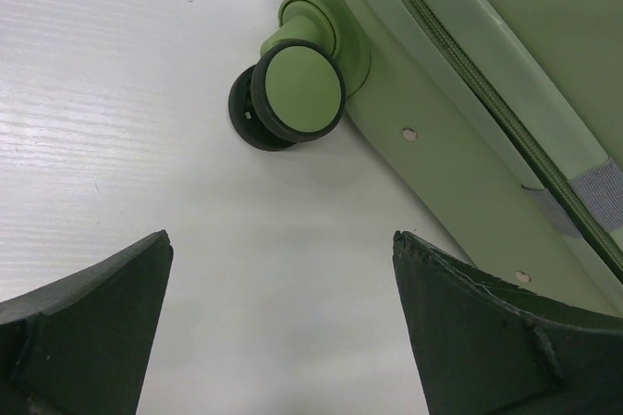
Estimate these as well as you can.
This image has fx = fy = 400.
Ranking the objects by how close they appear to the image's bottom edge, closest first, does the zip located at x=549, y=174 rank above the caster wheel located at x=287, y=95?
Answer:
Yes.
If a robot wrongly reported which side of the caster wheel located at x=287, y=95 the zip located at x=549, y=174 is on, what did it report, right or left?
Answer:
Left.
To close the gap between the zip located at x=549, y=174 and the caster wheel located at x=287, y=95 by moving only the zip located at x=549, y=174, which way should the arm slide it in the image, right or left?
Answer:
Left.
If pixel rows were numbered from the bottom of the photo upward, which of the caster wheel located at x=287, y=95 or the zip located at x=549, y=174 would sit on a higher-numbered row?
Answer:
The caster wheel.
